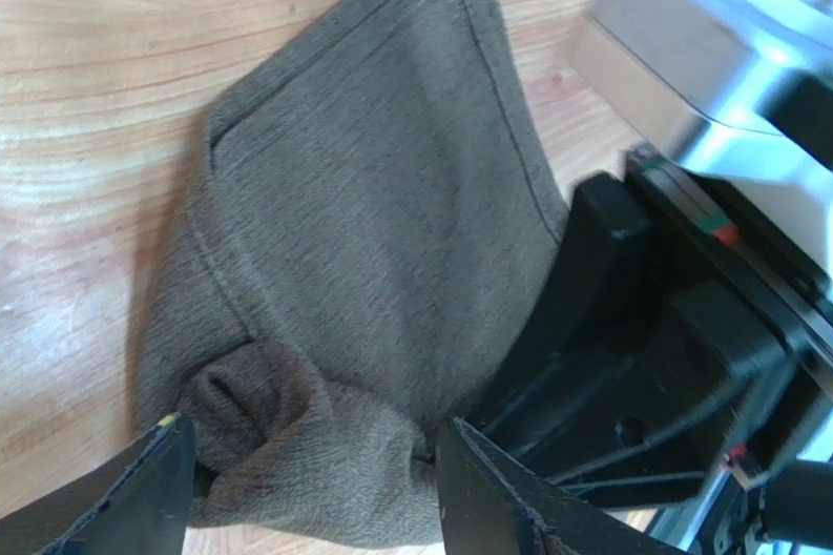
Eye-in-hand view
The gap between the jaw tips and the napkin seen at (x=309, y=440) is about 3.1 centimetres.
